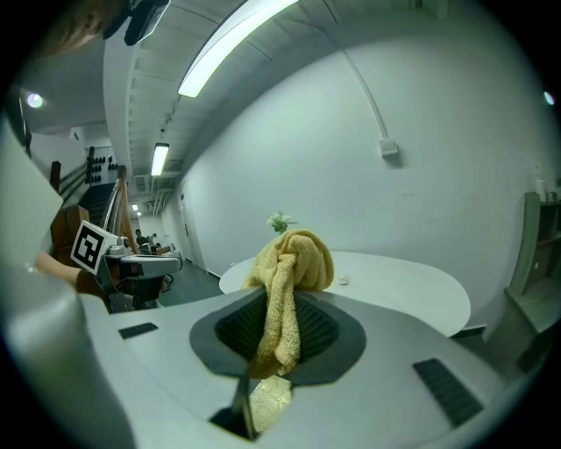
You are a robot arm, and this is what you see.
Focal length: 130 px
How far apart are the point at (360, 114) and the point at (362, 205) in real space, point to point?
54.6 centimeters

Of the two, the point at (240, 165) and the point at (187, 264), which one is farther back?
the point at (187, 264)

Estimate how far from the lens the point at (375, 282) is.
44.1 centimeters

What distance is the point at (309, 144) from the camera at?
80.4 centimeters

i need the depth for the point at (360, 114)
57.2 centimeters

